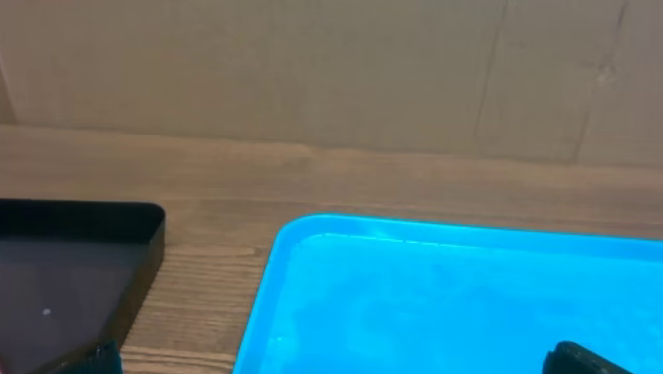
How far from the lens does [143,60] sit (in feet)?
1.969

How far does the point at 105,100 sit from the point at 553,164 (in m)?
0.637

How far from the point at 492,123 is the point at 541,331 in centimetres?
35.0

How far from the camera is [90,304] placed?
0.322 m

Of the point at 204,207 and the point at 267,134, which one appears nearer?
the point at 204,207

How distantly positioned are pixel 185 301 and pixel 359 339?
0.454ft

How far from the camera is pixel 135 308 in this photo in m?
0.317

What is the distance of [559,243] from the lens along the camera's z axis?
414mm

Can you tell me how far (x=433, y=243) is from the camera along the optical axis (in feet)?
1.362

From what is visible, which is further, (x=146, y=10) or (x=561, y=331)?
(x=146, y=10)

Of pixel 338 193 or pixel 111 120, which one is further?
pixel 111 120

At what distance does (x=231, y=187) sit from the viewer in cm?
50.5

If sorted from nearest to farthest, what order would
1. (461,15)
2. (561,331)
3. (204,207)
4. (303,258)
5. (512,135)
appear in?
1. (561,331)
2. (303,258)
3. (204,207)
4. (461,15)
5. (512,135)

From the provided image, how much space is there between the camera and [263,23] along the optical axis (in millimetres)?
570

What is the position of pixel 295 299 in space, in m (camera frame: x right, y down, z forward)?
(-0.028, 0.088, 0.340)

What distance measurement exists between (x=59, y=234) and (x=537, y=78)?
0.576 m

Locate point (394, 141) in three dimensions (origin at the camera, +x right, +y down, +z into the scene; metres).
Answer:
(0.089, -0.065, 0.626)

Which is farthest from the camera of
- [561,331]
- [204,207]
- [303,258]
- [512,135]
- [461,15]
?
[512,135]

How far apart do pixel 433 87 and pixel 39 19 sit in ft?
1.739

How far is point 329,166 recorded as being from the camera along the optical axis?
564 mm

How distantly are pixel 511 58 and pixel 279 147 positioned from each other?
12.82 inches

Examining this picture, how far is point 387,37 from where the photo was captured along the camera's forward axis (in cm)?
56.7

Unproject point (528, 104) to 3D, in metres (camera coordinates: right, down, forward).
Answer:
(0.266, -0.110, 0.591)
